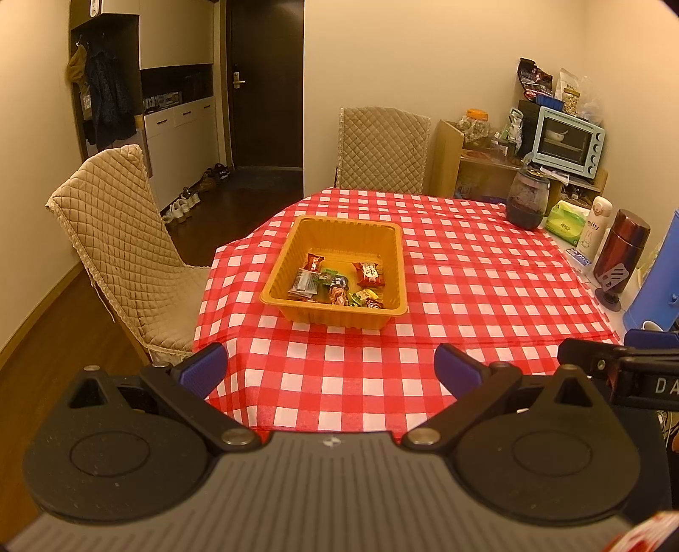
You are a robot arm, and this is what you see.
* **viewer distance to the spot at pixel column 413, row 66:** 54.1 inches
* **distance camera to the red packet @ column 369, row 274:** 22.7 inches
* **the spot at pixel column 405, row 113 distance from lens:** 53.1 inches
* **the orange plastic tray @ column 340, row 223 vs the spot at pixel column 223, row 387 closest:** the spot at pixel column 223, row 387
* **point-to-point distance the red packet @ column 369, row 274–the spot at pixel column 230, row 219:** 83.0 inches
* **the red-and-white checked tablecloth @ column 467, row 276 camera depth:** 24.6 inches
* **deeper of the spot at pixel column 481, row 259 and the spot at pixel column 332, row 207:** the spot at pixel column 332, row 207
